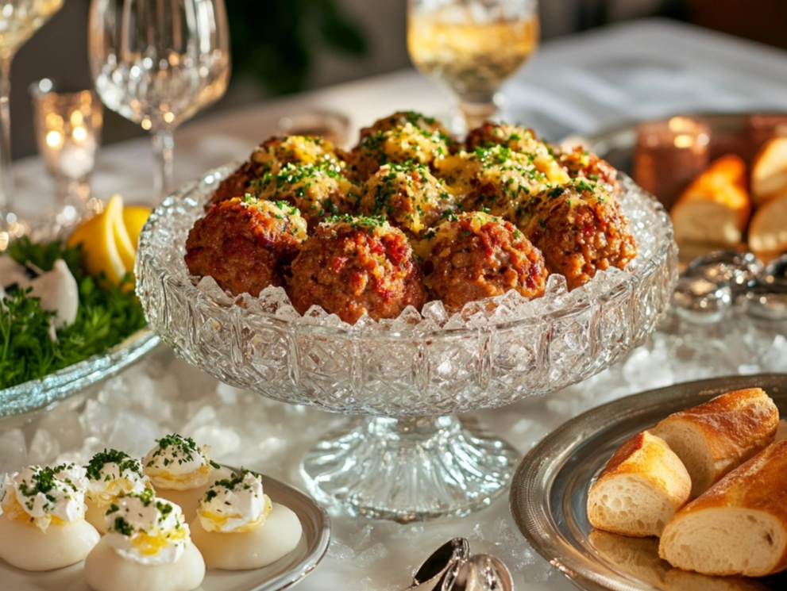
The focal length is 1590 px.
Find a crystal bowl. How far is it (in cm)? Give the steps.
Location: (406, 359)
Endpoints: (163, 339), (632, 347)
Size in pixels = sqrt((632 - 163)^2 + (347 - 339)^2) = 469 px
Real size: about 20.4 cm
Distance from the camera = focal length * real size / size in pixels = 1590 * 20.4 / 469 = 69.2 cm
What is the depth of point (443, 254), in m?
0.692
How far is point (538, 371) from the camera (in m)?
0.685
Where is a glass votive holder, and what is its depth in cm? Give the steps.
Location: (68, 143)
Endpoints: (62, 82), (75, 222)
Size in pixels = sqrt((75 - 62)^2 + (222 - 82)^2) = 141 px
Real size: about 9.4 cm
Distance from the camera = focal length * real size / size in pixels = 1590 * 9.4 / 141 = 106.0 cm
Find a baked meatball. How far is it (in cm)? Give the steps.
Location: (356, 270)
Endpoints: (293, 266), (418, 273)
Size in pixels = sqrt((418 - 293)^2 + (273 - 266)^2) = 125 px
Real size: about 5.4 cm
Distance from the camera = focal length * real size / size in pixels = 1590 * 5.4 / 125 = 68.7 cm
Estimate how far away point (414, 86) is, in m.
1.316
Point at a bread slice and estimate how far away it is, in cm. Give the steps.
Location: (720, 434)
Endpoints: (677, 456), (774, 405)
Size in pixels = sqrt((774 - 677)^2 + (456 - 405)^2) = 110 px
Real size: about 4.8 cm
Distance from the camera = focal length * real size / size in pixels = 1590 * 4.8 / 110 = 69.4 cm
